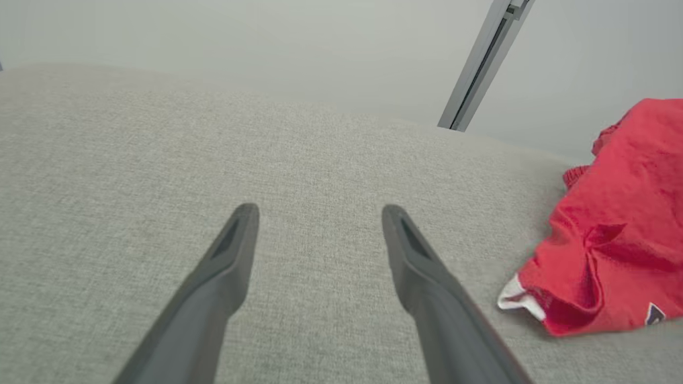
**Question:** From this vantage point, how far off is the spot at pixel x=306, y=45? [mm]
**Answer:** 625 millimetres.

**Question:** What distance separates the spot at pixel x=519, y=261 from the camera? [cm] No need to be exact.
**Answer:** 22 centimetres.

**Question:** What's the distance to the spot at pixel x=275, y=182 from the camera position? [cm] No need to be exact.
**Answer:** 24 centimetres.

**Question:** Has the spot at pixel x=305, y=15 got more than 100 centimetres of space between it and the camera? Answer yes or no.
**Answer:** No.

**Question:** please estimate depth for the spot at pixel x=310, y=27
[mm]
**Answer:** 605 millimetres.

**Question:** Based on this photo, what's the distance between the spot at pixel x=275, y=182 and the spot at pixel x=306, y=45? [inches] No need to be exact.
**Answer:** 19 inches.

